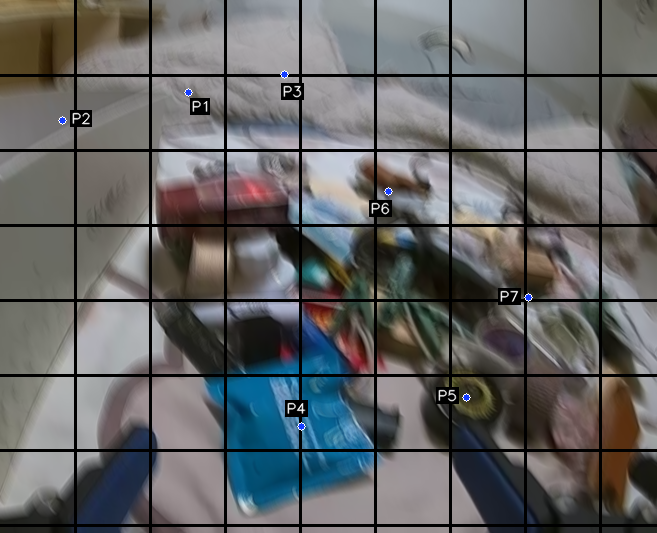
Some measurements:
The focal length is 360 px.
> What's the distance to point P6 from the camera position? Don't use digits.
fifteen inches
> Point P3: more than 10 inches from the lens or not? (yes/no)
yes
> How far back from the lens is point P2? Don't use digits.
ten inches
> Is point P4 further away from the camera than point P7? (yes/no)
no
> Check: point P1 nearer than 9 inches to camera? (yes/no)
no
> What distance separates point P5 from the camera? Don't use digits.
seven inches
